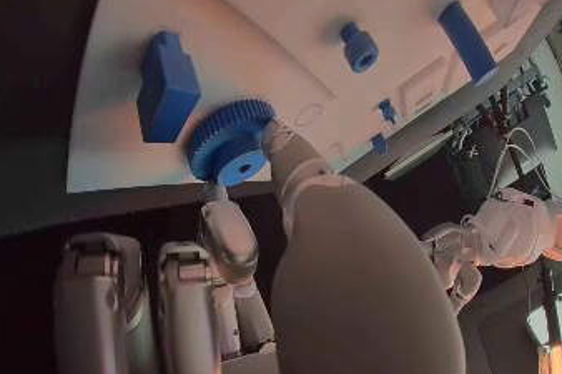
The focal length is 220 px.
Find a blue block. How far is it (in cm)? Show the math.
Position in the image: (168, 97)
Opposite edges: (168, 32), (168, 142)
Apparent size = 142 - 32 = 110 px
Real size ≈ 3.0 cm
Distance = focal length × real size / apparent size = 220 × 3.0 / 110 = 6.0 cm
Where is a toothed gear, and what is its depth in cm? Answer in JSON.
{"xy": [226, 147], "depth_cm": 11.9}
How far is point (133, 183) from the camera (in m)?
0.124
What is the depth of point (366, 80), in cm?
14.1
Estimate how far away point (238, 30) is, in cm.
7.1
